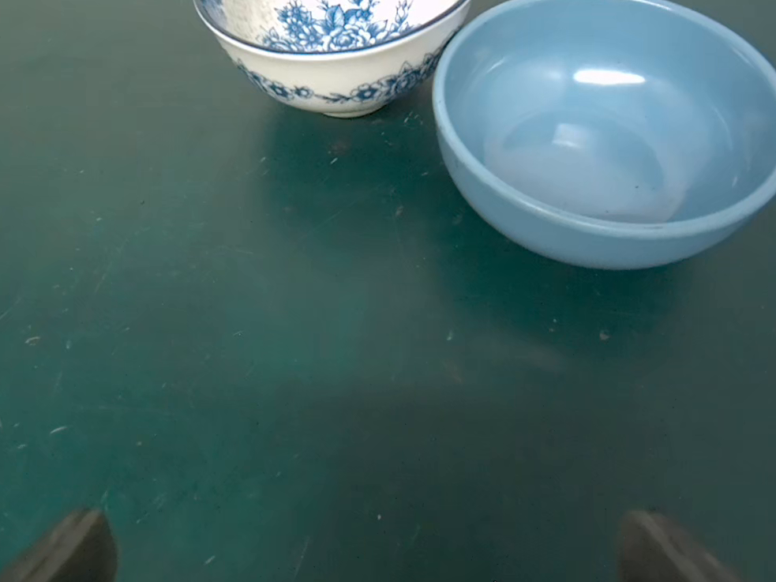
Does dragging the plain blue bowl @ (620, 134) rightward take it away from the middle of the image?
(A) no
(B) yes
(B) yes
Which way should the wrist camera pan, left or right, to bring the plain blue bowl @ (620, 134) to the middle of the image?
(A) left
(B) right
(B) right
